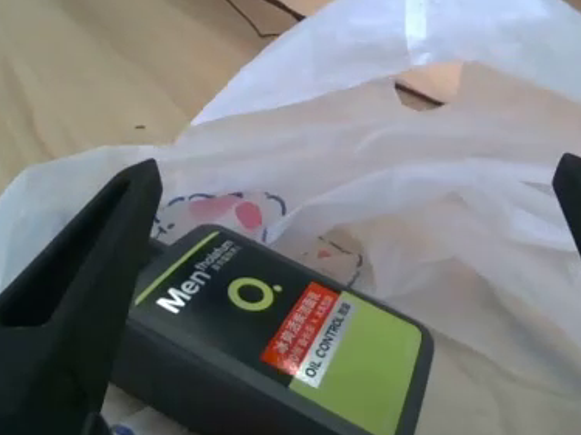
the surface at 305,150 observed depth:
21.9 centimetres.
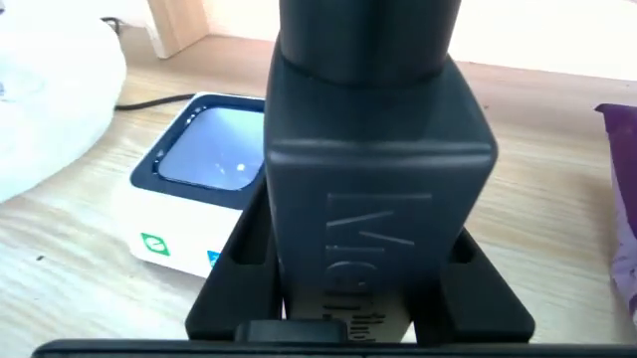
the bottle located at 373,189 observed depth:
5.6 centimetres.
